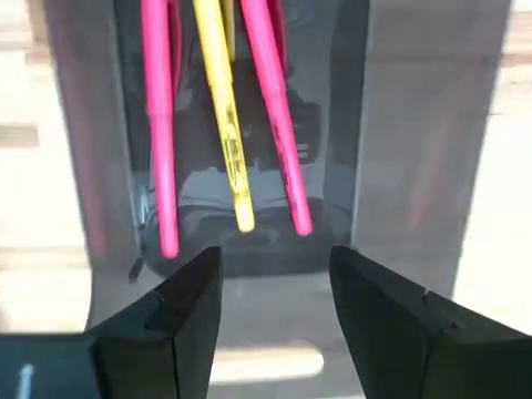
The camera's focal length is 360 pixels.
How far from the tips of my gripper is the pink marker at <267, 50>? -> 3.9 inches.
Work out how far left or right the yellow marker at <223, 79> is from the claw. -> 0.8 inches to the left.
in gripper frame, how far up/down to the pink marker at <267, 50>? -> 2.5 inches up.
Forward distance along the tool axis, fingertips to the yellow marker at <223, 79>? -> 3.0 inches.
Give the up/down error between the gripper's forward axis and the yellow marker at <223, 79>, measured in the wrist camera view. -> 2.1 inches up.
